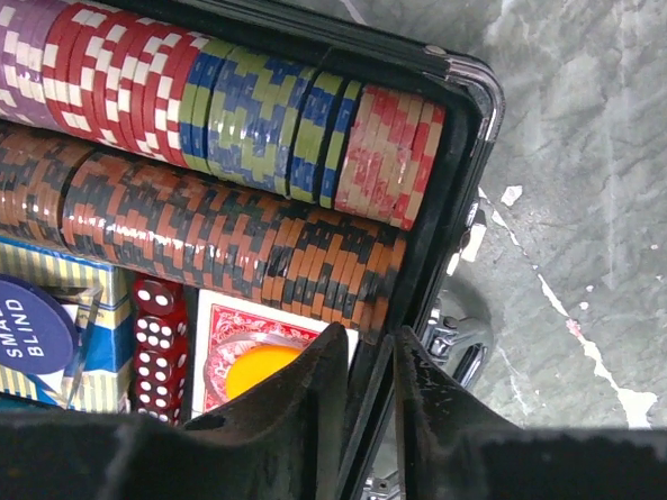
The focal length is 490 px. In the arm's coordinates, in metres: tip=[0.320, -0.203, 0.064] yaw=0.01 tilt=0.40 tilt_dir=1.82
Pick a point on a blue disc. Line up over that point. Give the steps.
Blue disc: pixel (12, 320)
Where the gripper would land: (376, 308)
Gap right in the picture ≈ -0.144 m
Gap up in the picture ≈ -0.021 m
Picture right, in the arm's axes = (cos(yaw), sin(yaw)) = (cos(0.01), sin(0.01)) = (1.000, 0.010)
Picture up, in the arm's axes = (-sin(yaw), cos(yaw)) = (-0.010, 1.000)
Move = gap right * picture right + gap up * picture up = -0.144 * (1.000, 0.010) + (-0.021) * (-0.010, 1.000) = (-0.144, -0.022) m
Target = tip + move = (0.320, -0.203) + (-0.144, -0.022) = (0.176, -0.225) m
Distance to move = sqrt((-0.144)^2 + (-0.022)^2) = 0.146 m
Lined up before moving (within 0.02 m)? 0.146 >= 0.02, so no
